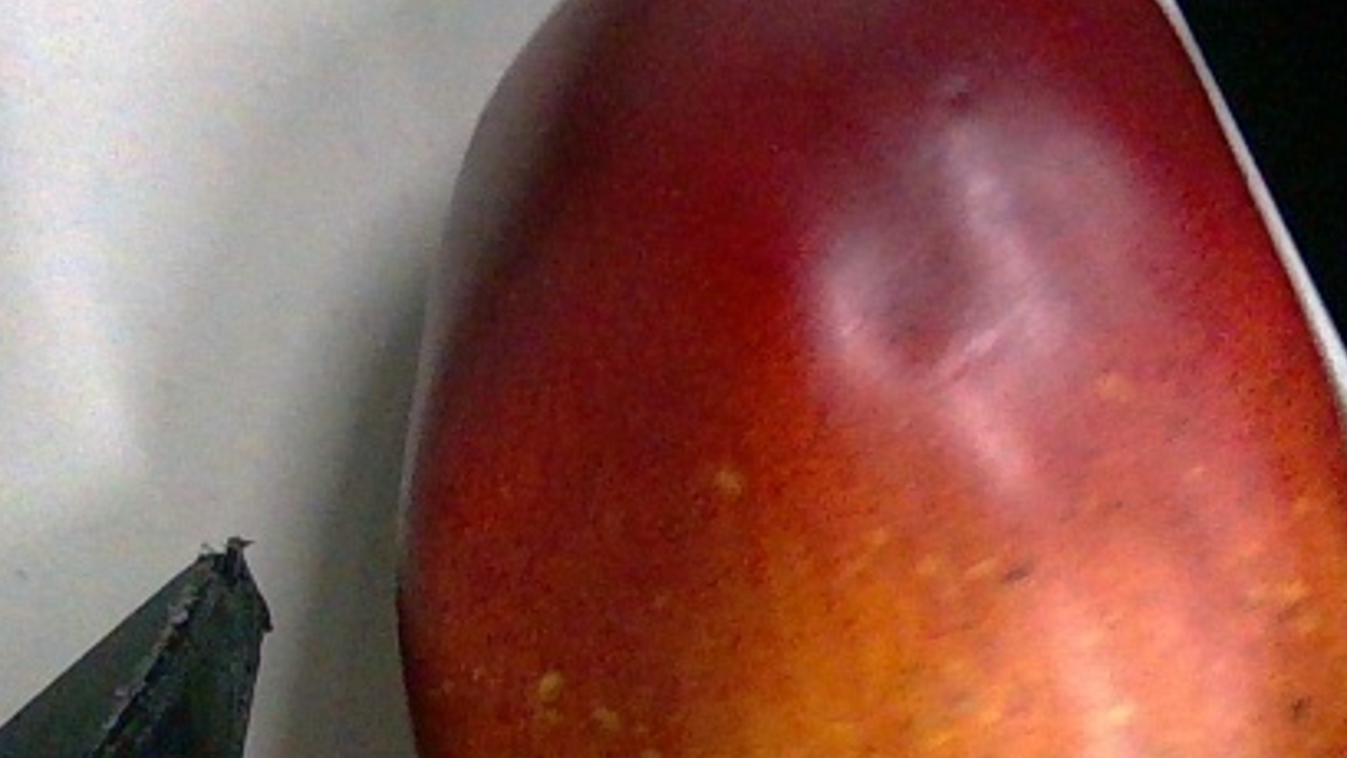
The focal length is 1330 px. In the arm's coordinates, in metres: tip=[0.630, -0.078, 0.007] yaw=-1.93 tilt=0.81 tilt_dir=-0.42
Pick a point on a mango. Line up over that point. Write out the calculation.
Mango: pixel (900, 502)
Going straight down, the gripper lands at: (778, 565)
Error right in the picture ~ 0.002 m
Error up in the picture ~ 0.001 m
Picture right, in the arm's axes = (cos(yaw), sin(yaw)) = (cos(-1.93), sin(-1.93)) = (-0.352, -0.936)
Picture up, in the arm's axes = (-sin(yaw), cos(yaw)) = (0.936, -0.352)
Move = error right * picture right + error up * picture up = 0.002 * (-0.352, -0.936) + 0.001 * (0.936, -0.352) = (0.000, -0.002) m
Target = tip + move = (0.630, -0.078) + (0.000, -0.002) = (0.630, -0.080) m
Length of the move = sqrt(0.000**2 + (-0.002)**2) = 0.002 m
Lined up already (within 0.02 m)? 0.002 < 0.02, so yes
